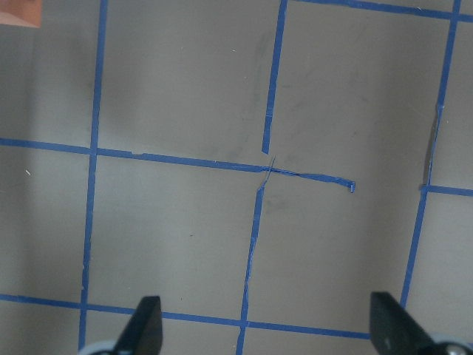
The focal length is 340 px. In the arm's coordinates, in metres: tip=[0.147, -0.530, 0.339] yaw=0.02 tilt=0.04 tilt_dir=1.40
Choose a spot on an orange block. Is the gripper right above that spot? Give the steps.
Orange block: at (18, 12)
Spot straight below the gripper: (246, 203)
Gap right in the image ~ -0.247 m
Gap up in the image ~ 0.231 m
Image right, in the arm's axes = (cos(yaw), sin(yaw)) = (cos(0.02), sin(0.02)) = (1.000, 0.020)
Image up, in the arm's axes = (-sin(yaw), cos(yaw)) = (-0.020, 1.000)
Move = gap right * image right + gap up * image up = -0.247 * (1.000, 0.020) + 0.231 * (-0.020, 1.000) = (-0.252, 0.226) m
Target = tip + move = (0.147, -0.530) + (-0.252, 0.226) = (-0.105, -0.304) m
Length of the move = sqrt((-0.252)**2 + 0.226**2) = 0.338 m
Lined up (within 0.02 m)? 0.338 >= 0.02, so no
